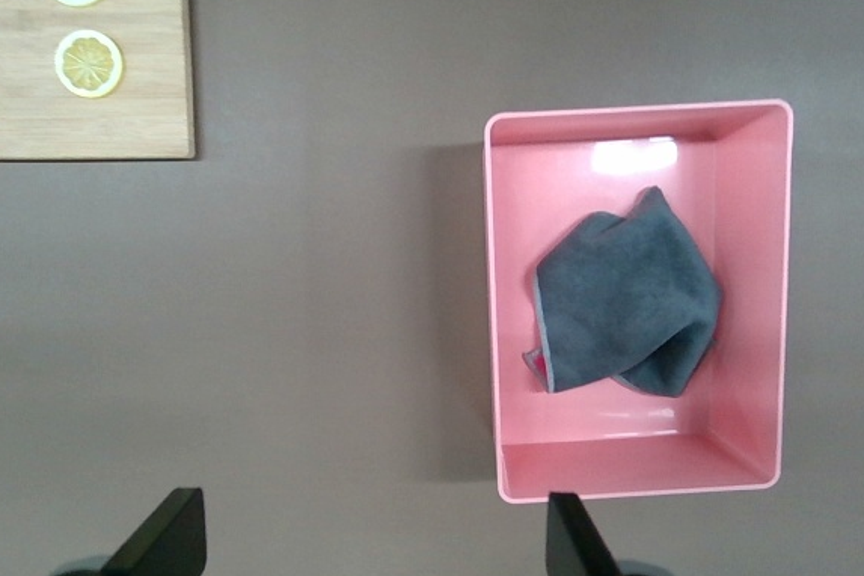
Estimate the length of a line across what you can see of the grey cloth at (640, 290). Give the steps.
True size ≈ 17.1 cm
Endpoints: (534, 286), (721, 294)
Size in the image = √((721 - 534)² + (294 - 286)²) = 187 px
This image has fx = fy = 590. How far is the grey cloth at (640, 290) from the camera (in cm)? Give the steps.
Depth = focal length · true size / size in the image = 590 · 17.1 / 187 = 54.0 cm
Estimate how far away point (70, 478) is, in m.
0.589
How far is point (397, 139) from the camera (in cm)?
54.8
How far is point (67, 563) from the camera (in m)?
0.601
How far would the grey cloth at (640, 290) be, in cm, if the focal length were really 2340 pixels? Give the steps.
Depth = focal length · true size / size in the image = 2340 · 17.1 / 187 = 214.0 cm
